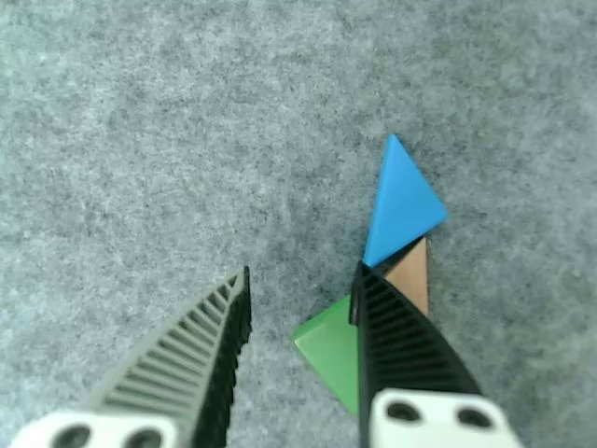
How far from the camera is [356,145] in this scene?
0.452ft

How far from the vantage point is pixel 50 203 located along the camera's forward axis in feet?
0.438

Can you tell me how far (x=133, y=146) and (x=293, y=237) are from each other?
58 mm

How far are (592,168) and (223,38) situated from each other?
0.130 metres

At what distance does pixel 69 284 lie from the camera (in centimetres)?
13.5

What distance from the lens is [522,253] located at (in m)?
0.143

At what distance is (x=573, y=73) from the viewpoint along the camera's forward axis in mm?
141

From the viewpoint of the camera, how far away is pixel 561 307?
0.473 ft

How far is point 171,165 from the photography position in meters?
0.135

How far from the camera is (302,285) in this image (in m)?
0.139

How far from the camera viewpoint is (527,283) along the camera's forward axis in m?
0.143

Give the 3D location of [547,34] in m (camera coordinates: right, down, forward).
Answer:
(0.086, -0.062, 0.140)

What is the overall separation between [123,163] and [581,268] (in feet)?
0.511

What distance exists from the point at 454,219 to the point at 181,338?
0.095m

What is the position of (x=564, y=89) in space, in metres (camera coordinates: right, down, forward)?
(0.092, -0.044, 0.141)

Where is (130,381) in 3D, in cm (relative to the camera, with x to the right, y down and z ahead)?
(-3.1, 3.1, 8.2)

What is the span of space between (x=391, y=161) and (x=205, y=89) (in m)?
0.062

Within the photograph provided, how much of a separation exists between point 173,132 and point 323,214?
0.054 meters
